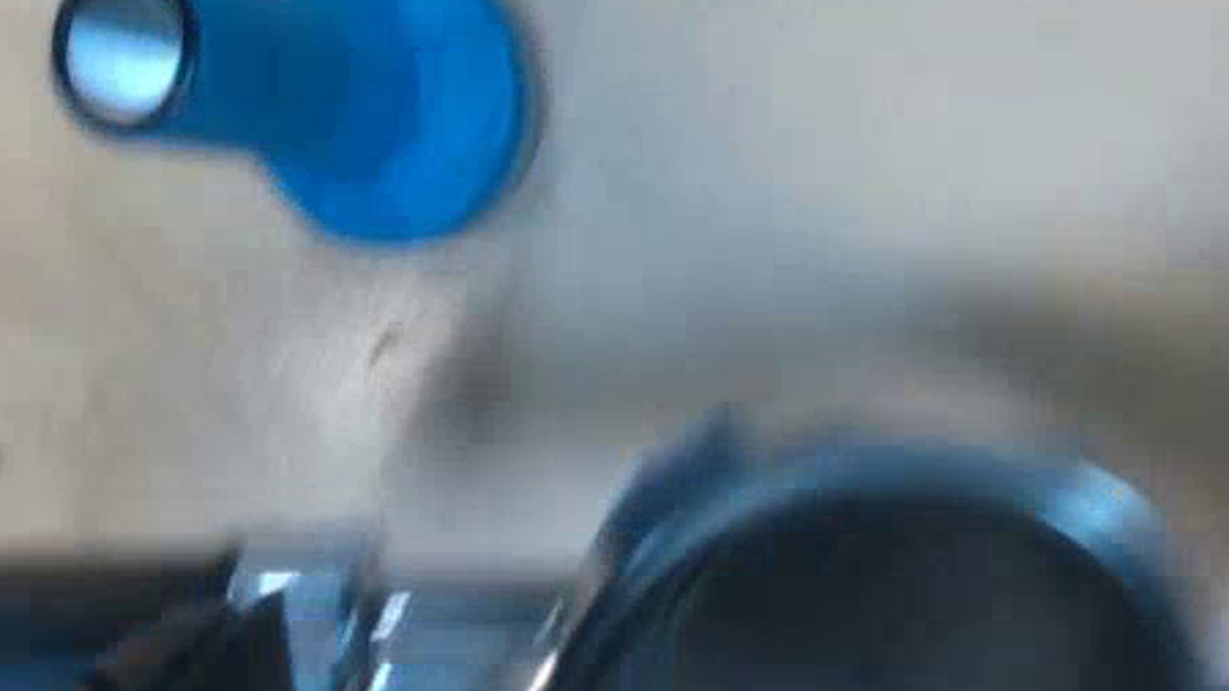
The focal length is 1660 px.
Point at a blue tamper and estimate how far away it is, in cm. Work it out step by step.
Location: (370, 77)
Endpoints: (61, 90), (533, 90)
Apparent span = 533 − 61 = 472 px
True span ≈ 7.1 cm
Distance = focal length × true span / apparent span = 1660 × 7.1 / 472 = 25.0 cm
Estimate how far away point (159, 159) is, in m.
0.300
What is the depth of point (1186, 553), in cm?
24.6
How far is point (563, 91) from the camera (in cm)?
27.4
